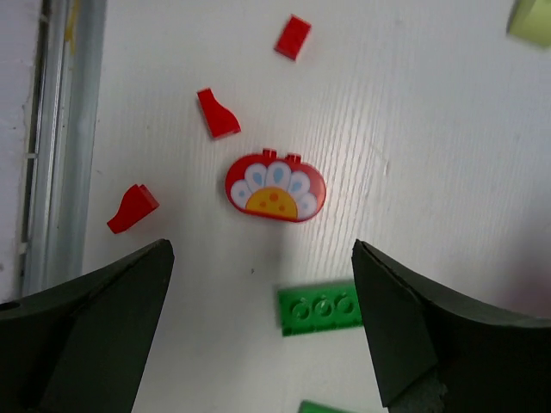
If the arm carries something sideways from the small green brick near (314, 309) to the lime-yellow block near (530, 23), which direction does it move across the picture, left or right?
1: left 2: right
2
Within the frame, could more equal-width items be lined up side by side to the left of the lime-yellow block near (530, 23) than to its right?
1: yes 2: no
1
